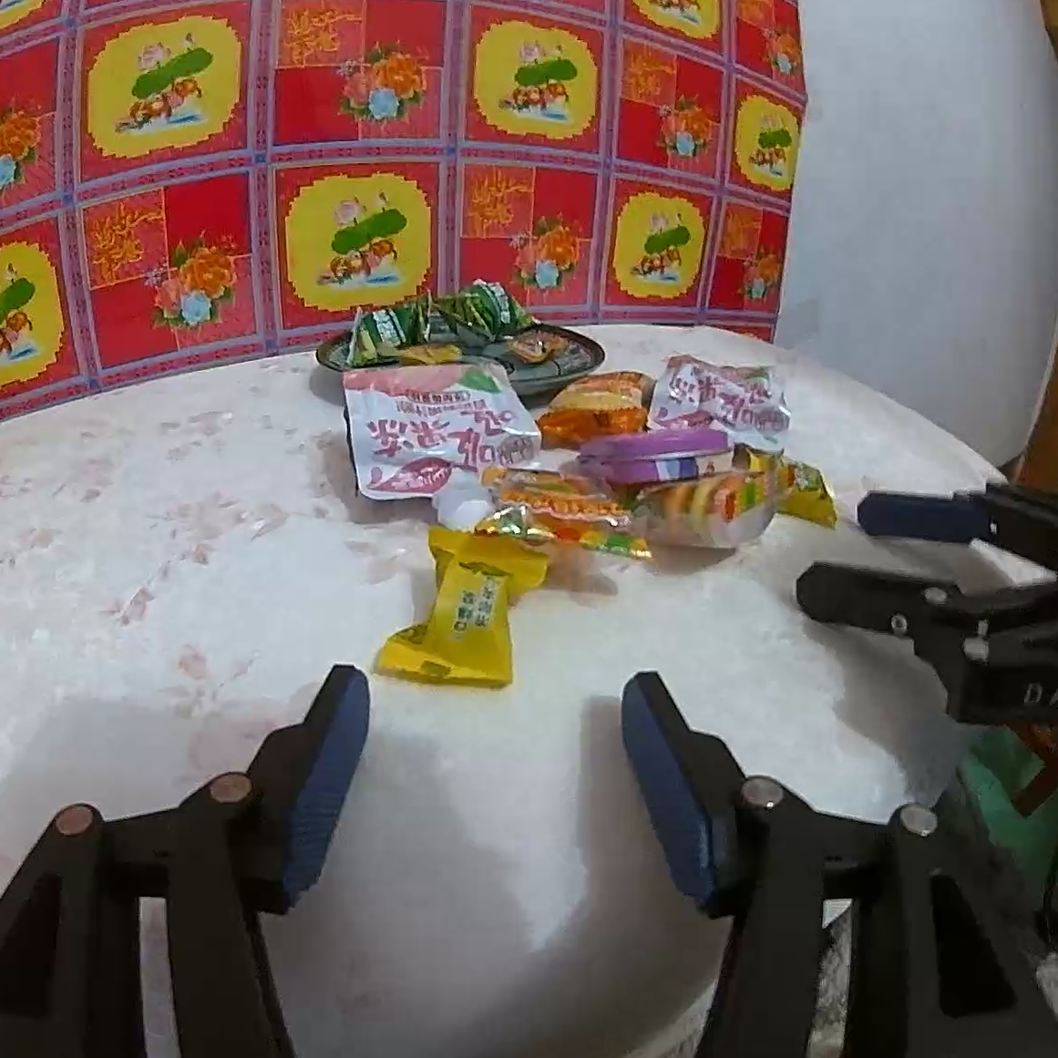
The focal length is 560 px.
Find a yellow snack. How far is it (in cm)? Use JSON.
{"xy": [461, 644], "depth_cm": 13.2}
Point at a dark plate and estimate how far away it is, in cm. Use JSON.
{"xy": [583, 356], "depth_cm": 33.6}
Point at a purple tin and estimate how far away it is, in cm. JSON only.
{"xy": [669, 455], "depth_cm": 17.6}
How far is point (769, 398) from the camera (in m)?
0.231
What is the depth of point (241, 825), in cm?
6.8
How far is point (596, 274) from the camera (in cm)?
47.4
